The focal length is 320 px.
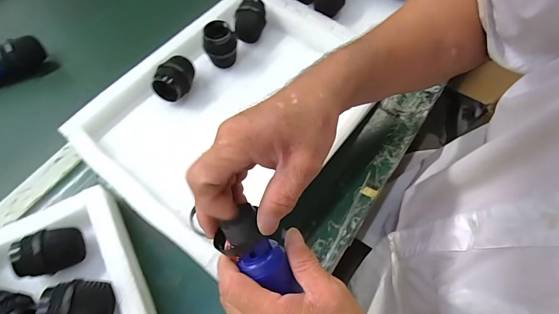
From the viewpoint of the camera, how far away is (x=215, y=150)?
0.210 meters

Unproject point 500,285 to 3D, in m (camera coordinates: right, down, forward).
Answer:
(0.170, 0.099, 0.247)

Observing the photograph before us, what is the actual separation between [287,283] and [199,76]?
0.331 m

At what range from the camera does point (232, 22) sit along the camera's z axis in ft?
1.656

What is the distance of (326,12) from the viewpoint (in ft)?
1.633

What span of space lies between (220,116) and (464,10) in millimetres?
313

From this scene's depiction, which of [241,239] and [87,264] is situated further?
[87,264]

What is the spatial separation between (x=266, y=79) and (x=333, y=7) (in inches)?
5.90

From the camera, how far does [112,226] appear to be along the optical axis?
0.357m

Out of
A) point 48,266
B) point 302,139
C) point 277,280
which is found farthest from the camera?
point 48,266

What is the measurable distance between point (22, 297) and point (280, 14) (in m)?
0.474

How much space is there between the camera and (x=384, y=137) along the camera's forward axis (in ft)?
1.469

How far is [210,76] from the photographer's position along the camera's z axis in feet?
1.551

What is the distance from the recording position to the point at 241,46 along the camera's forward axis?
0.502 meters

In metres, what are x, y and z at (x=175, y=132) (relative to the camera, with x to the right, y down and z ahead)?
(-0.140, -0.034, 0.434)

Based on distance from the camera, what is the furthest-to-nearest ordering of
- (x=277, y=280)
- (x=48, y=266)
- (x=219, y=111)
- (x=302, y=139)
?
(x=219, y=111), (x=48, y=266), (x=277, y=280), (x=302, y=139)

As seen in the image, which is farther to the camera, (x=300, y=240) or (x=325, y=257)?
(x=325, y=257)

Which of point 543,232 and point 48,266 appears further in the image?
point 48,266

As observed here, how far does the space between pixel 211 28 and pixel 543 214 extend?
41.6 cm

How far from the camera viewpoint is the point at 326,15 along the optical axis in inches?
19.47

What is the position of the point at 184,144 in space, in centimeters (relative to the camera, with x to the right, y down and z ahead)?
(-12.7, -1.7, 42.9)

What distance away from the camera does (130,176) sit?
391mm

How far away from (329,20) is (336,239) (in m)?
0.327
